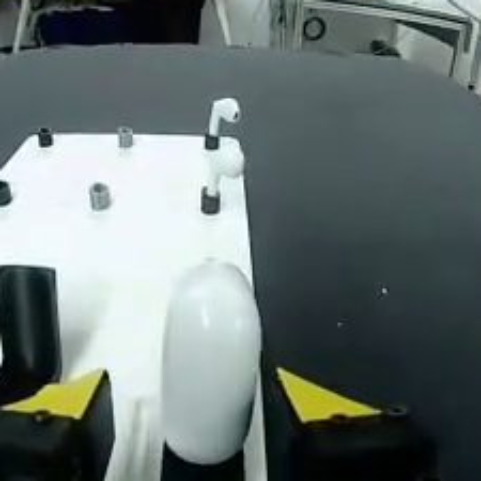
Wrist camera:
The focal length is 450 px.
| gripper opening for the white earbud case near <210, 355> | 22 mm |
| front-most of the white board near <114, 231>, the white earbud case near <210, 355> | The white earbud case |
